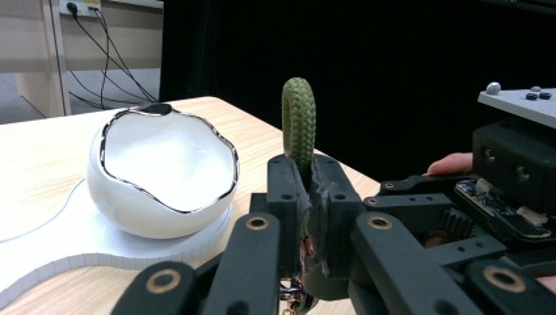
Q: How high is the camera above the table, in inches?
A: 9.2 inches
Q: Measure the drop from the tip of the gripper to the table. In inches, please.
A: 6.9 inches
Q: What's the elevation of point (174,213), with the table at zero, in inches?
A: 2.7 inches
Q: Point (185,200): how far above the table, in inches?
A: 1.1 inches
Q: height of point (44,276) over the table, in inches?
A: 0.0 inches
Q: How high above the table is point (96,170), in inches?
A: 3.5 inches
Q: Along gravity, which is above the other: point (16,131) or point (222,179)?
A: point (222,179)
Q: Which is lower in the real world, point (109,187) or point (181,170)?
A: point (181,170)
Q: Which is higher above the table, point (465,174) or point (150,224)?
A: point (465,174)
